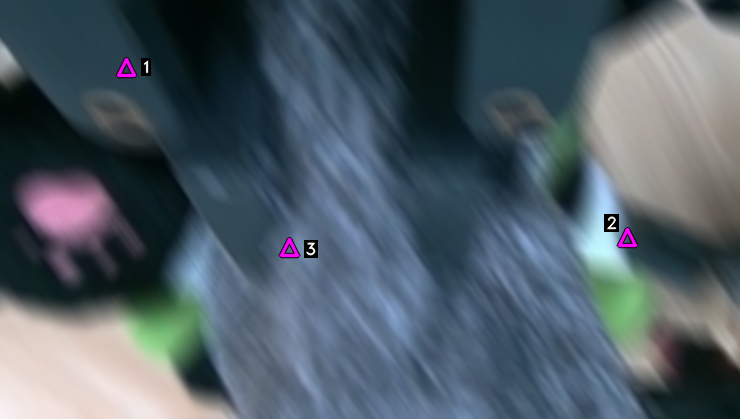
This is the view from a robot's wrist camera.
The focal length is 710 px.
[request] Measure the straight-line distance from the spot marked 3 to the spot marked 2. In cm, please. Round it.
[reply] 18
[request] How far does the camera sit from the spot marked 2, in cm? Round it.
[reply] 24
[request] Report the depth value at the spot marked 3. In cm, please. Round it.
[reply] 8
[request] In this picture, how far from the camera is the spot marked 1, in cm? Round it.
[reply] 7
